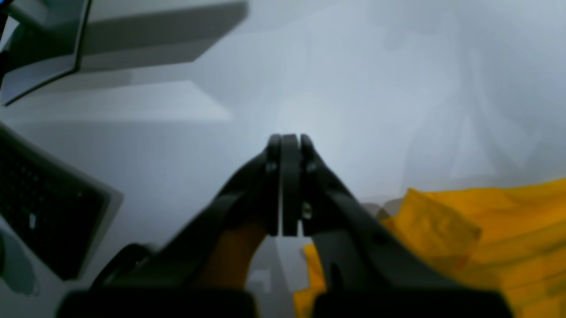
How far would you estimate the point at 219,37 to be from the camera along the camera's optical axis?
13.56 inches

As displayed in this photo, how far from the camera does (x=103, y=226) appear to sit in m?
0.345

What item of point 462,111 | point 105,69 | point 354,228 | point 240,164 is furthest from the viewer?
point 105,69

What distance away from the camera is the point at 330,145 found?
0.873 ft

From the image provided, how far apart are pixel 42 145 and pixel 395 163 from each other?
572 millimetres

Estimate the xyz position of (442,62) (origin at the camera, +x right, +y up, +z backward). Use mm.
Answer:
(156, 100, -241)

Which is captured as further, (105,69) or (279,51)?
(105,69)

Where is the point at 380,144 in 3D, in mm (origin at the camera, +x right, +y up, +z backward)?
(96, 18, -248)

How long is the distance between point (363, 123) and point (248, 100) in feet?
0.484

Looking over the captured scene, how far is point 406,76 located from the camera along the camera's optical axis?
25.1 cm

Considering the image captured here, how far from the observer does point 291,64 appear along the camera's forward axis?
0.299 meters

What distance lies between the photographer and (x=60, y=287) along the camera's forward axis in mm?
351

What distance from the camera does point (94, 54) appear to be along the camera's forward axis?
42.0 centimetres

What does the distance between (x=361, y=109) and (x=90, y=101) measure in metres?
0.437

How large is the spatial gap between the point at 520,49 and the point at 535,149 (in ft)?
0.311

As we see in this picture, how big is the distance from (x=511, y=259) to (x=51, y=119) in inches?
26.48

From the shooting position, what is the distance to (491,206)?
0.208 metres

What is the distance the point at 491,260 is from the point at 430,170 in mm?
89

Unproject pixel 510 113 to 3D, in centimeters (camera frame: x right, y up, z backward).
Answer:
(20.2, 4.4, -21.5)

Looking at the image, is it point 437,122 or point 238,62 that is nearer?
point 437,122

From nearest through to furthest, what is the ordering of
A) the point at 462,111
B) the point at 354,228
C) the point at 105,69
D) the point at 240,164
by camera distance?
the point at 354,228 < the point at 462,111 < the point at 240,164 < the point at 105,69

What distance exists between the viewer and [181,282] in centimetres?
5.0

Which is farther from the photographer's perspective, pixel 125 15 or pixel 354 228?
pixel 125 15
